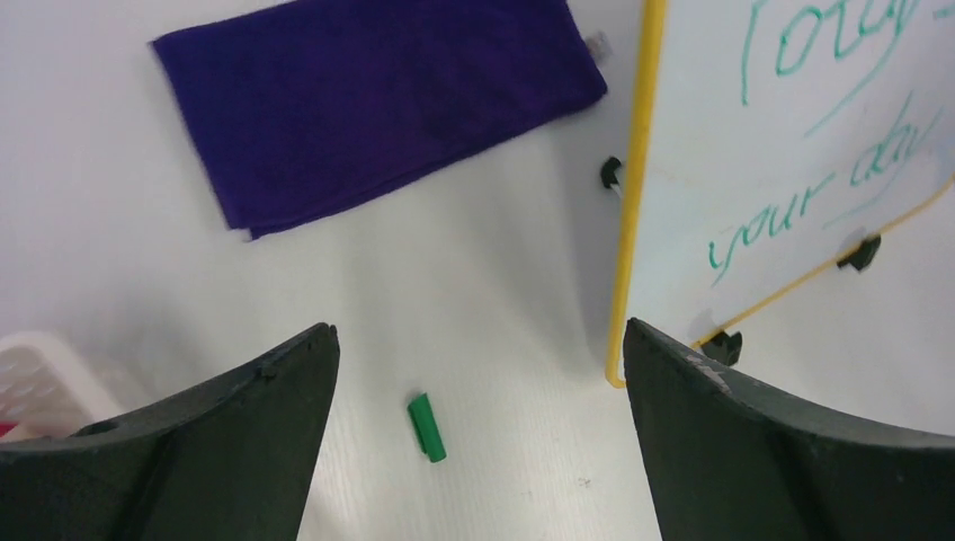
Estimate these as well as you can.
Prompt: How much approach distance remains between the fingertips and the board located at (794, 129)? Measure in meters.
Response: roughly 0.11 m

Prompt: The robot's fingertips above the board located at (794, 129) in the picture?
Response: no

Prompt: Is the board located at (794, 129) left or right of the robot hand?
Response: right

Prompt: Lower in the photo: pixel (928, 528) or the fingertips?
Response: pixel (928, 528)

